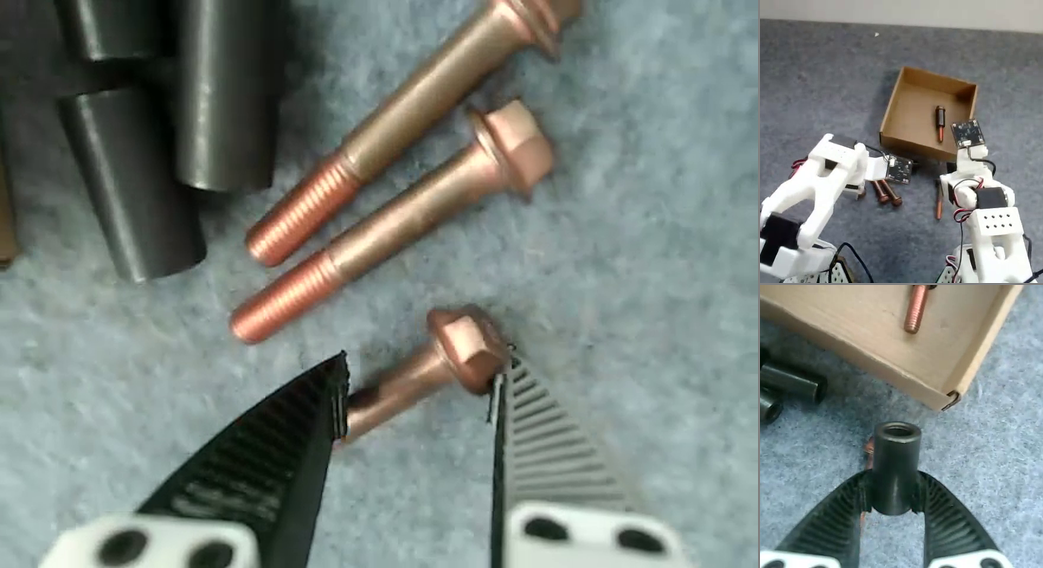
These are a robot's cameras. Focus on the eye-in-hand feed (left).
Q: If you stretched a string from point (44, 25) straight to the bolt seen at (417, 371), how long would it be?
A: 0.102m
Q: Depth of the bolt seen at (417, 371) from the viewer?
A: 0.117m
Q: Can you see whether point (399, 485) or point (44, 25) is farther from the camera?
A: point (399, 485)
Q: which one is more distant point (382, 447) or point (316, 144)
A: point (382, 447)
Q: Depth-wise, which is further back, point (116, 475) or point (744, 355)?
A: point (116, 475)
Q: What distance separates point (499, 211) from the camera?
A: 0.111m
